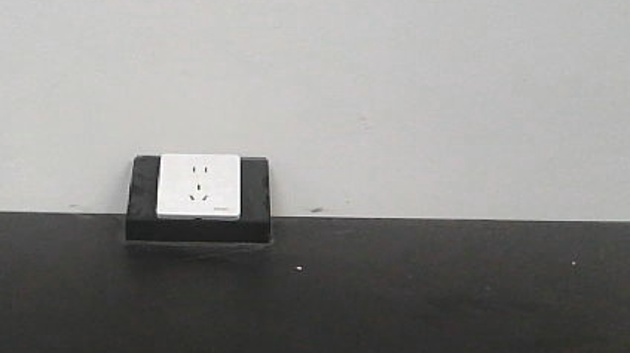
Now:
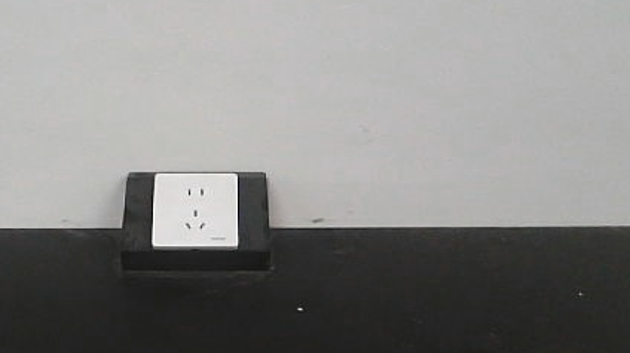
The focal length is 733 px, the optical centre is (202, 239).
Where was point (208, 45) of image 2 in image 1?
[215, 31]
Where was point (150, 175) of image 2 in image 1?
[156, 157]
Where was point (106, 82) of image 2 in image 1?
[119, 65]
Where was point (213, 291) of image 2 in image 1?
[214, 255]
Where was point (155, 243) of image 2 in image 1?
[159, 212]
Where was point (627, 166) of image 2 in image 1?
[612, 159]
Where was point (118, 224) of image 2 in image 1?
[123, 207]
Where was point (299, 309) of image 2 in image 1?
[298, 268]
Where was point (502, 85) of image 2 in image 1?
[489, 75]
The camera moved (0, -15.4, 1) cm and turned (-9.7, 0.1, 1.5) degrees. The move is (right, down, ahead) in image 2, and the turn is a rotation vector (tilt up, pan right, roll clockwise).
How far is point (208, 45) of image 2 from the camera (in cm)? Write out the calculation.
In image 1: (215, 31)
Lens distortion: small
Corrected for the turn = (215, 31) rotated by (9.7, -0.1, -1.5) degrees = (207, -112)
Shift in y = -112 − 45 = -157 px
Pixels from centre = -112 − 239 = -351 px
Depth = (focal length × move down − pixels from centre × move ahead) ÷ shift = (733 × (-15.4) − (-351) × 1) ÷ (-157) = (-11288.2 − (-351)) ÷ (-157) = -10937.2 ÷ (-157) = 69.7 cm
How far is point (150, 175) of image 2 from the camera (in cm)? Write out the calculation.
In image 1: (156, 157)
Lens distortion: small
Corrected for the turn = (156, 157) rotated by (9.7, -0.1, -1.5) degrees = (149, 29)
Shift in y = 29 − 175 = -146 px
Pixels from centre = 29 − 239 = -210 px
Depth = (focal length × move down − pixels from centre × move ahead) ÷ shift = (733 × (-15.4) − (-210) × 1) ÷ (-146) = (-11288.2 − (-210)) ÷ (-146) = -11078.2 ÷ (-146) = 75.9 cm
